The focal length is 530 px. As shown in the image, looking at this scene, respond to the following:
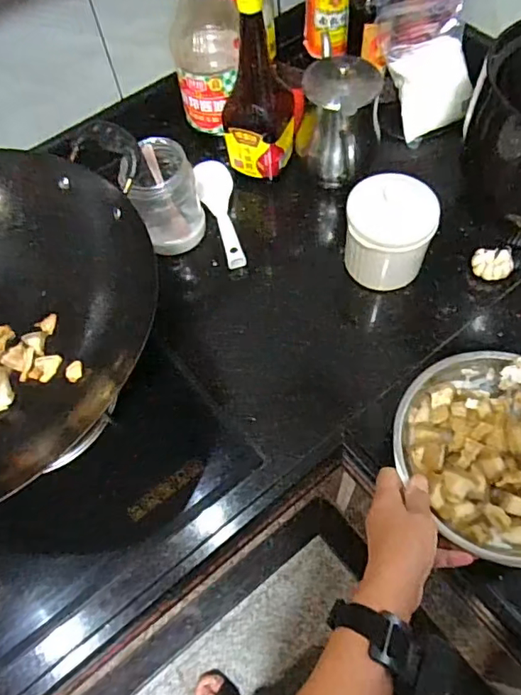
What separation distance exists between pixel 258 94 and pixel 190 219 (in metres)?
0.18

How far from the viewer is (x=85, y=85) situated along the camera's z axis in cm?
74.9

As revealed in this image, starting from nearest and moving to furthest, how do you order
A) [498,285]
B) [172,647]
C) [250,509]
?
[250,509] → [498,285] → [172,647]

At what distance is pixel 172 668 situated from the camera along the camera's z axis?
3.740ft

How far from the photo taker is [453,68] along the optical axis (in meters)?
0.79

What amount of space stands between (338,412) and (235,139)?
404mm

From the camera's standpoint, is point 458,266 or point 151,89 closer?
point 458,266

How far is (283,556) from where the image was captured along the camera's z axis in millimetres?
1218

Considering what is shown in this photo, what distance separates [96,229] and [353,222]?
29.8cm

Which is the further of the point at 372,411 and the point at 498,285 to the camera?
the point at 498,285

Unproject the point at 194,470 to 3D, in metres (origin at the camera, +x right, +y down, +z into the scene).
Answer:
(-0.075, 0.139, 0.600)

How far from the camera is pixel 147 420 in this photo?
0.62 metres

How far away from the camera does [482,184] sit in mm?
664

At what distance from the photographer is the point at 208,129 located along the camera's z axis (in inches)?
31.37

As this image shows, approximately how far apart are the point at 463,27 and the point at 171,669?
131.2 centimetres

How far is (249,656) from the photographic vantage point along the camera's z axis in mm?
1169

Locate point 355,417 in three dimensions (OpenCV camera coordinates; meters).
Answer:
(0.110, 0.081, 0.612)

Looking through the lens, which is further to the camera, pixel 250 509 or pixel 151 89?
pixel 151 89

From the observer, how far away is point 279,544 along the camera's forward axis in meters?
1.21

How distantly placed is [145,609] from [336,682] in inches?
9.79

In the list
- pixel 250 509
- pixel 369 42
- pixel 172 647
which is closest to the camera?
pixel 250 509

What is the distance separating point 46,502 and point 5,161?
38.3 cm

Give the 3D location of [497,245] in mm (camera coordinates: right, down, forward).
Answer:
(309, -133, 689)
